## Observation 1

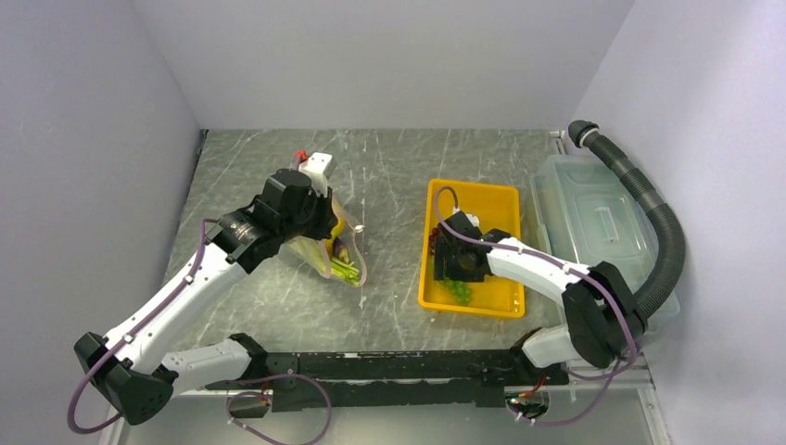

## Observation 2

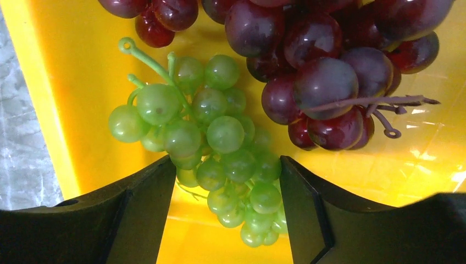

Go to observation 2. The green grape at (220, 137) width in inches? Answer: approx. 0.7 in
